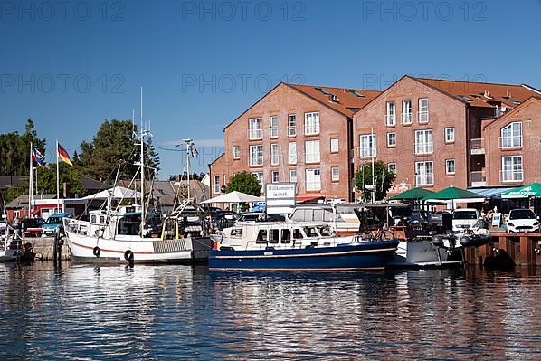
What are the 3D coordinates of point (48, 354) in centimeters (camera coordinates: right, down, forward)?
(-649, 507, 2731)

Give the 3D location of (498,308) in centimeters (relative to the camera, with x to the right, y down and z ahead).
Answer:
(847, 473, 3469)

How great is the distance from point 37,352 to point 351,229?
27563mm

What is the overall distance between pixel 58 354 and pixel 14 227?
43.1 m

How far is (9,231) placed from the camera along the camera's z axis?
224 feet

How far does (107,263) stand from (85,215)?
35.1 ft

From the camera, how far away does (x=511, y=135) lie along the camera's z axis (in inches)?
3093

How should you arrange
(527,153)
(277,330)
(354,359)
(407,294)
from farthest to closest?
(527,153), (407,294), (277,330), (354,359)

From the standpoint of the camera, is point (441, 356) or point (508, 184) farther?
point (508, 184)

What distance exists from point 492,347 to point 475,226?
2990cm

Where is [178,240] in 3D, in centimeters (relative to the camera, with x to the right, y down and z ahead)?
(-568, 369, 5781)

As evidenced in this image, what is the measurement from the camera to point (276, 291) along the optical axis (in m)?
41.6

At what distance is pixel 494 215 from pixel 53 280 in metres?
31.4

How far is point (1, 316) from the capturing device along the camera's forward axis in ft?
116

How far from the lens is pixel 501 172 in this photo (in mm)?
78688

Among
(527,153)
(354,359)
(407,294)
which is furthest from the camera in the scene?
(527,153)

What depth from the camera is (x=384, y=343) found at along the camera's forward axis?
2792 cm

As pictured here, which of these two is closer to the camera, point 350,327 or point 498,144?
point 350,327

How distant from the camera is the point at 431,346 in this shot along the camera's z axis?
2736 cm

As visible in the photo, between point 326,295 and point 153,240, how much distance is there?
68.5ft

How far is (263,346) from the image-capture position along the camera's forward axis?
91.2 ft

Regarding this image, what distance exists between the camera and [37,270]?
5747 cm
